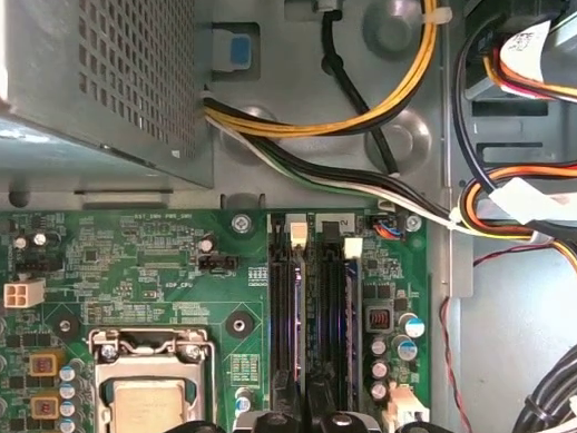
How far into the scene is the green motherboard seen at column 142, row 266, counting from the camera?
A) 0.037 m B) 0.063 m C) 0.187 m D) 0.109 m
C

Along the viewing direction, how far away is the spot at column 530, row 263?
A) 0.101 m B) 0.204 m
B

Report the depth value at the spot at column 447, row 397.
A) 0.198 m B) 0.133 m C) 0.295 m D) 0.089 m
A

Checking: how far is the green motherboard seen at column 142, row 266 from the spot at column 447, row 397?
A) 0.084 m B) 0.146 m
B

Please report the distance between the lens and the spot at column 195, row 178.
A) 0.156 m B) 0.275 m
A

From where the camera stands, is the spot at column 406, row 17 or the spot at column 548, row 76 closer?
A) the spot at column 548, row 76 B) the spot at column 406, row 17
A

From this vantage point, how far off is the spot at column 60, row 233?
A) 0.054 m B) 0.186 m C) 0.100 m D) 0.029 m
B

